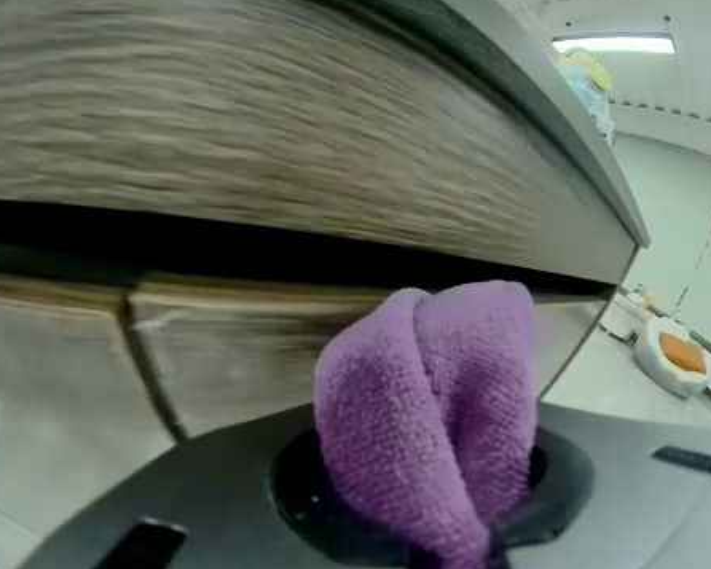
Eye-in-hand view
Looking through the camera, pixel (x=617, y=335) is about 1.55 m away.
From the lens, pixel (x=627, y=345) is about 1.47 m away.
In camera coordinates, pixel (x=616, y=101) has a depth of 1.45 m.
Along the camera's viewing axis, pixel (x=625, y=329) is 1.54 m out.
From the look of it, pixel (x=624, y=317) is 1.62 m from the camera.
The distance from the camera to pixel (x=601, y=340) comes out to 1.49 m.
Taking depth into account, pixel (x=617, y=335) and pixel (x=616, y=101) are 3.12 m apart.
The z-distance from the camera to pixel (x=616, y=153) is 1.77 m.
